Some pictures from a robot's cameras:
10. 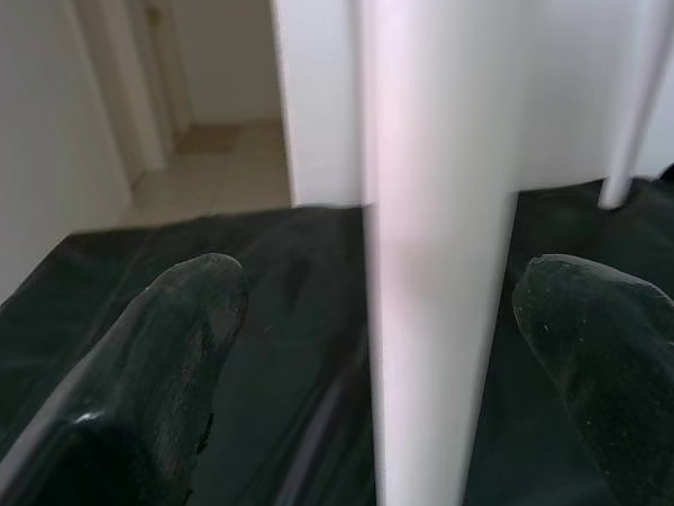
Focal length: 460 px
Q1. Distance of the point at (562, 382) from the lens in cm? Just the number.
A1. 8.1

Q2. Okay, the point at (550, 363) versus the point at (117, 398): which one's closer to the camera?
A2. point at (117, 398)

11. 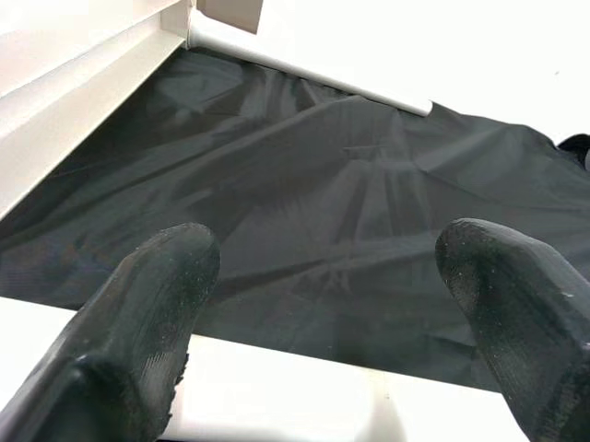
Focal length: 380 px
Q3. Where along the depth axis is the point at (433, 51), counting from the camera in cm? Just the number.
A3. 62.6

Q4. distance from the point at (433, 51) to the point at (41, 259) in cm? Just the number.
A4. 64.3

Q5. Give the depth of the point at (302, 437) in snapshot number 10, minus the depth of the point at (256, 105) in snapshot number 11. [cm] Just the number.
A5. -10.2

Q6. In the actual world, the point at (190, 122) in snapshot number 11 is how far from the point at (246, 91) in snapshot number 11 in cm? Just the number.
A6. 12.5

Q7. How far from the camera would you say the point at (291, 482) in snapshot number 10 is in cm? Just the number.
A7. 30.6

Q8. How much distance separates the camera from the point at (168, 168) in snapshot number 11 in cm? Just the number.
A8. 28.6

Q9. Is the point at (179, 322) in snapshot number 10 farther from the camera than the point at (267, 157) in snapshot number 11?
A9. no

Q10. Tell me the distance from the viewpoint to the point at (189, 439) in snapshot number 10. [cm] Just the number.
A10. 6.9

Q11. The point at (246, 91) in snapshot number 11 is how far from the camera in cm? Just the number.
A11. 46.1

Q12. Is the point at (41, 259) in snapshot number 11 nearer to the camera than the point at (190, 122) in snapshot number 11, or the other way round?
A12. point at (41, 259) in snapshot number 11

